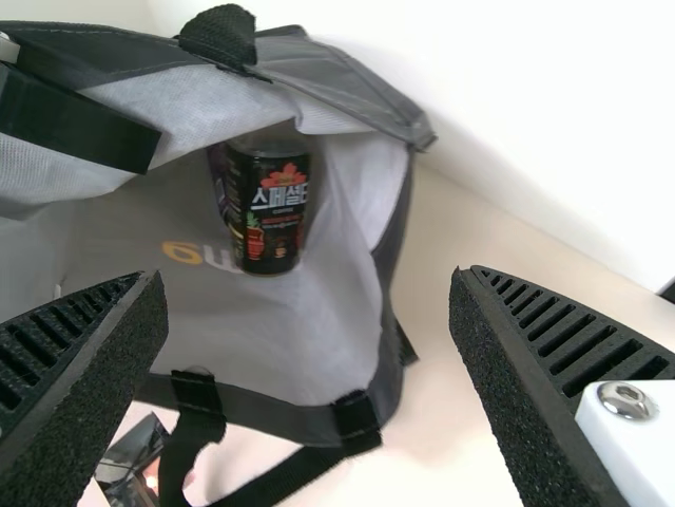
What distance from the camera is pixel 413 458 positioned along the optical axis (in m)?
0.31

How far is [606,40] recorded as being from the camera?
0.889ft

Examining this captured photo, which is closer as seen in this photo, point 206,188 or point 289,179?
point 289,179

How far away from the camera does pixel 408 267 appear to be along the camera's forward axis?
1.336 feet

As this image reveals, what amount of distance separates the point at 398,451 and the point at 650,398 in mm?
287

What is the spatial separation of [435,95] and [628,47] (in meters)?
0.17

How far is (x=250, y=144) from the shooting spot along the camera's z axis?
326 mm

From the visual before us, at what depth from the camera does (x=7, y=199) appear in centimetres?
19.4

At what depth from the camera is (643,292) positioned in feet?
1.22

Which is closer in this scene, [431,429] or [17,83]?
[17,83]

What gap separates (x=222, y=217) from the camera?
1.451 feet

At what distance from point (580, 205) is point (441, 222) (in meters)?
0.13

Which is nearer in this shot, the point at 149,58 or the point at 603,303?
the point at 149,58

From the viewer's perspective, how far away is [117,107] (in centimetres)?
18.5

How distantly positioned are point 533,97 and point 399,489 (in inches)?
12.66

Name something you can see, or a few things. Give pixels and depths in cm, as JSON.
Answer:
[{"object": "black drink container", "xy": [268, 206], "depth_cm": 34.5}]

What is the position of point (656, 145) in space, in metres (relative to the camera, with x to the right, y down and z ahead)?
(0.226, -0.076, 0.291)

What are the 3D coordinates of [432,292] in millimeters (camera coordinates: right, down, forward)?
(89, 37, 390)
